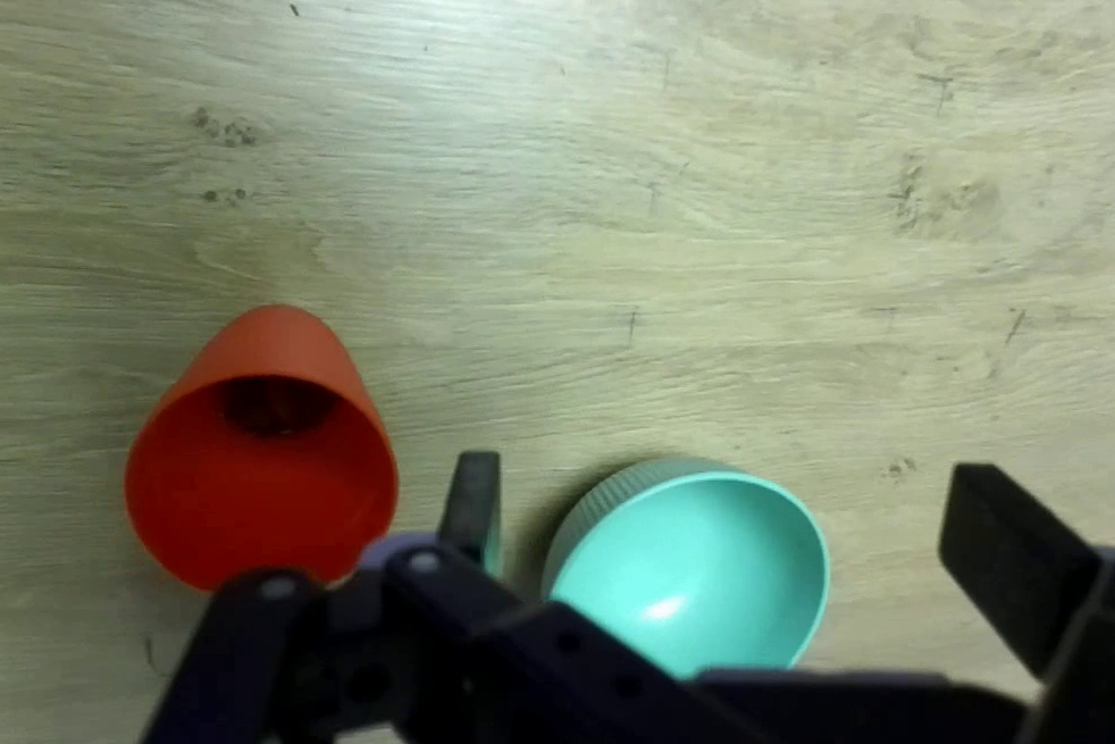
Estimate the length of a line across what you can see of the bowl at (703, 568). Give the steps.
Actual size: about 15.0 cm
Opposite edges: (585, 495), (814, 632)
Size in the image = sqrt((814 - 585)^2 + (632 - 495)^2) = 267 px
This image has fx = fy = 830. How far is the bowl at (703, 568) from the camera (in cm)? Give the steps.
Depth = focal length * actual size / size in the image = 830 * 15.0 / 267 = 46.6 cm
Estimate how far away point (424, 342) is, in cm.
40.6
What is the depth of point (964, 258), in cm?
47.5
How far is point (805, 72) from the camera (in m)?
0.410
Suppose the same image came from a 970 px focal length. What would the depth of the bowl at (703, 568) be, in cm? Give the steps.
Depth = focal length * actual size / size in the image = 970 * 15.0 / 267 = 54.5 cm
